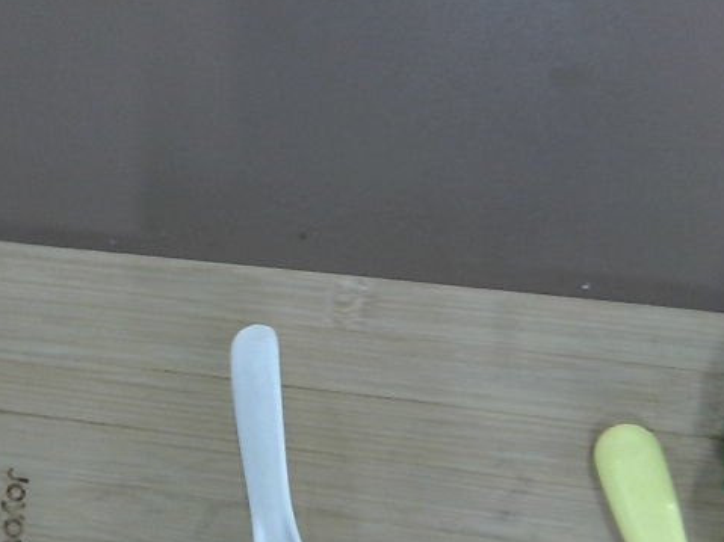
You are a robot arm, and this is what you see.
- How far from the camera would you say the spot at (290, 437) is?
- 24.8 cm.
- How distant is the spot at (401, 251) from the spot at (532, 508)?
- 10.3 cm.
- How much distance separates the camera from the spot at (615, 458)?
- 23.2 cm.
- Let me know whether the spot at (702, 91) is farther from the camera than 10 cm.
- Yes.
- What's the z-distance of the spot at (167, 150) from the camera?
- 27.2 cm.
